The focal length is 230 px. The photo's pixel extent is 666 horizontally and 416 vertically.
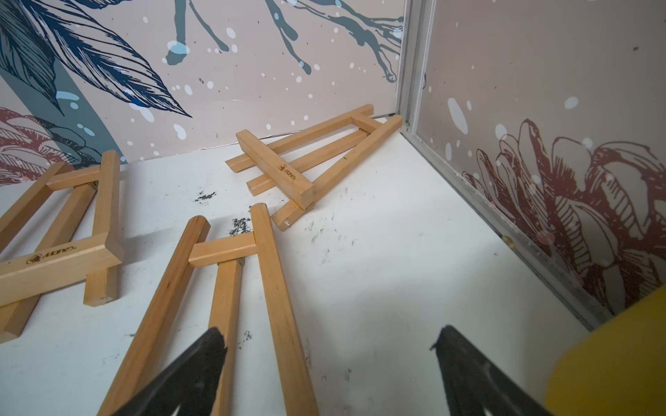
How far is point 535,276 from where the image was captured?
0.219 metres

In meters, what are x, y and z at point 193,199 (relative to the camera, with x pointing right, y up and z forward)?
(-0.196, 0.008, 0.332)

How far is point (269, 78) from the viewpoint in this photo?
43.3 cm

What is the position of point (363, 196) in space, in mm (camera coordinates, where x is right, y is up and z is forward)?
(43, 12, 313)

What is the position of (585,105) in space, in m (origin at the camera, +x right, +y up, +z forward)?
(0.226, 0.083, 0.207)

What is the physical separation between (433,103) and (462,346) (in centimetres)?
44.6

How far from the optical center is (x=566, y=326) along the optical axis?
0.613 feet

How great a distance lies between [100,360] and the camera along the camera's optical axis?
192 millimetres

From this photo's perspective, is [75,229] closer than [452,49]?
Yes

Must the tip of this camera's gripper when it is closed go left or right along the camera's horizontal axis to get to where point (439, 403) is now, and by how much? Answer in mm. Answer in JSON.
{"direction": "right", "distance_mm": 74}

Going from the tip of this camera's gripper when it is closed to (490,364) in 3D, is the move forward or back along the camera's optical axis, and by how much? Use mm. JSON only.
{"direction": "back", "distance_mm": 23}

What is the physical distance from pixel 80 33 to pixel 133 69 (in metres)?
0.066

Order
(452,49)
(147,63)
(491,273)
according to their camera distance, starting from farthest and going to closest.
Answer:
1. (147,63)
2. (452,49)
3. (491,273)

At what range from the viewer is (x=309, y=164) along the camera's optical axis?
361 millimetres

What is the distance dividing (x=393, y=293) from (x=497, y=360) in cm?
8.5

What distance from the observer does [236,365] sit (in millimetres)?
184

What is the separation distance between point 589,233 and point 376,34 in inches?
16.25

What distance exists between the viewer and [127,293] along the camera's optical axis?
0.768 ft

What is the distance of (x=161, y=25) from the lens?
1.174 ft

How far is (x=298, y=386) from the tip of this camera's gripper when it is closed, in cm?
8.1

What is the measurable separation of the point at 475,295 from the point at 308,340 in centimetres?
15.2

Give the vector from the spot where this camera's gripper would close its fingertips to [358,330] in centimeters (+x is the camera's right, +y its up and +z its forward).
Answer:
(2.2, -4.7, 10.1)

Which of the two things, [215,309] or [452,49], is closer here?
[215,309]

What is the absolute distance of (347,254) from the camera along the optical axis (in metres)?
0.250

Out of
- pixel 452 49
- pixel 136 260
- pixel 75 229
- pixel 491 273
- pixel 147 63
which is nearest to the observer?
pixel 491 273

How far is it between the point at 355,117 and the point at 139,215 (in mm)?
356

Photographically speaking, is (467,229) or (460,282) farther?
(467,229)
